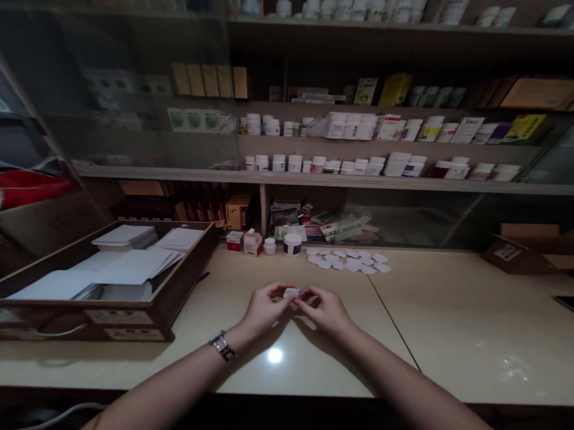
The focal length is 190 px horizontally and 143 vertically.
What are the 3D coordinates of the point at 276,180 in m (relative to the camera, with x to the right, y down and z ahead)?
(-0.026, -0.118, 0.484)

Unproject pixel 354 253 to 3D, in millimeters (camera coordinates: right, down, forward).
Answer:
(219, 165, 614)

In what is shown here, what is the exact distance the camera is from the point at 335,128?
469 millimetres

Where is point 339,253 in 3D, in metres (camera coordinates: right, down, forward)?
(0.168, 0.162, 0.612)

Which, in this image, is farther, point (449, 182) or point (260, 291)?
point (449, 182)

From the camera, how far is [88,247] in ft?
1.55

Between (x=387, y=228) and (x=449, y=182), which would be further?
(x=387, y=228)

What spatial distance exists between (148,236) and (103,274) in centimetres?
17.5

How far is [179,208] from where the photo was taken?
0.64 m

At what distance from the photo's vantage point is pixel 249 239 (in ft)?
1.79

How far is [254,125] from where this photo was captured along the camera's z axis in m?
0.50

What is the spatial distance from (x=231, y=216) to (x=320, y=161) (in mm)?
396

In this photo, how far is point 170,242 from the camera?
52.6 cm

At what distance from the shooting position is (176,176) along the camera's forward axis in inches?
19.19

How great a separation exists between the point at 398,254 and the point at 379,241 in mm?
76

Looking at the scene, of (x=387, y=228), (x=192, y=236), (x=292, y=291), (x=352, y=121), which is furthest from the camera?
(x=387, y=228)

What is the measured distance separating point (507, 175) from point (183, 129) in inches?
35.51

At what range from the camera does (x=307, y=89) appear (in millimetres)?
571

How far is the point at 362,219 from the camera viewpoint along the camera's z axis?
717 millimetres

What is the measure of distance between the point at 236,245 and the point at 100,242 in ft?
1.14

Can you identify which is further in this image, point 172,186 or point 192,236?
point 172,186

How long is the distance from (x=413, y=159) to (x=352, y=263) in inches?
16.28

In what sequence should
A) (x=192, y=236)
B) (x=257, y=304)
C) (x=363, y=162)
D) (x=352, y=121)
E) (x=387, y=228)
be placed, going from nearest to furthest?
1. (x=257, y=304)
2. (x=352, y=121)
3. (x=363, y=162)
4. (x=192, y=236)
5. (x=387, y=228)
